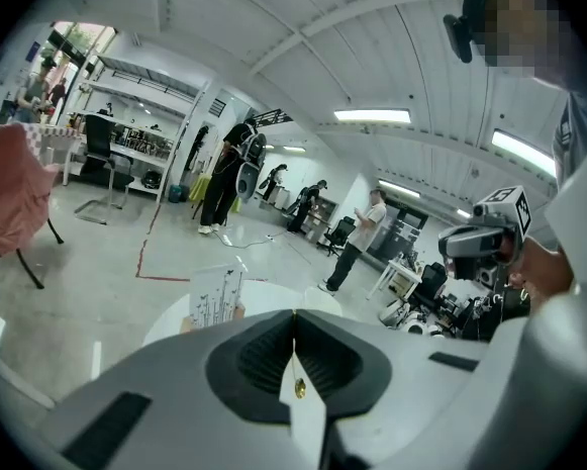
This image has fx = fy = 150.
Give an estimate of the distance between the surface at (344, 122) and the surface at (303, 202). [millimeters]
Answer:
2035 mm.
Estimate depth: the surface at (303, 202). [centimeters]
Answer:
371.4 cm.
